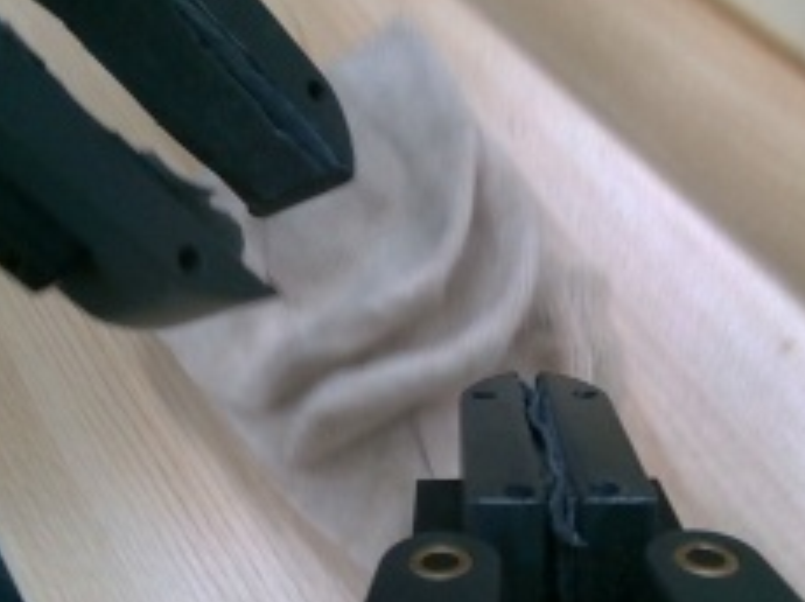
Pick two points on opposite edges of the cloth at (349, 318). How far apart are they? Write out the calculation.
Real size ≈ 8.5 cm
Edge pixels: (224, 419), (519, 183)
Size in pixels = √((519 - 224)² + (419 - 183)²) = 378 px
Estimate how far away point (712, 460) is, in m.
0.154
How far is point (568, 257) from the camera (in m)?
0.174
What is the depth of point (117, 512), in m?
0.167
